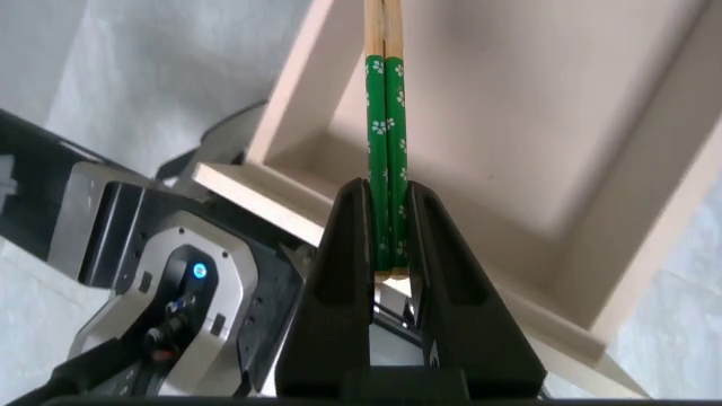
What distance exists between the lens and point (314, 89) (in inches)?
15.49

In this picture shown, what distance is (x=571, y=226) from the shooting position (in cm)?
42.7

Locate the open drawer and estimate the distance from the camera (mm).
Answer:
(587, 147), 413 mm

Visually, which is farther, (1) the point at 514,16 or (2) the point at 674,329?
(2) the point at 674,329

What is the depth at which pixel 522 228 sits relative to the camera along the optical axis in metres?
0.444

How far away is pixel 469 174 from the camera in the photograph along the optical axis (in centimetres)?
45.2

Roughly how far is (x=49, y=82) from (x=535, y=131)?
3.999 ft

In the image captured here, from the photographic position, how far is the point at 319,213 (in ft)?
1.117

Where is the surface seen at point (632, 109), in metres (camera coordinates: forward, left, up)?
(0.396, -0.295, 0.099)

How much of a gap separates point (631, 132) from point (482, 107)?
159 mm

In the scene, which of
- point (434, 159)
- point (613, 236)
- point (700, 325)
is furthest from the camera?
point (700, 325)

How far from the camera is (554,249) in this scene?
435 millimetres

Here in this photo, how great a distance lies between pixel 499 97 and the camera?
16.99 inches

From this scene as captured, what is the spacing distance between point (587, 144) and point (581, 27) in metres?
0.127

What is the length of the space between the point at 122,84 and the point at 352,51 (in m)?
0.854

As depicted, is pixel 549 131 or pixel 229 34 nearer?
pixel 549 131

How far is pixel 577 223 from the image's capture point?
1.393 feet

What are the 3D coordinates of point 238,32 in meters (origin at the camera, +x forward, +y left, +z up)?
(0.900, 0.296, 0.414)
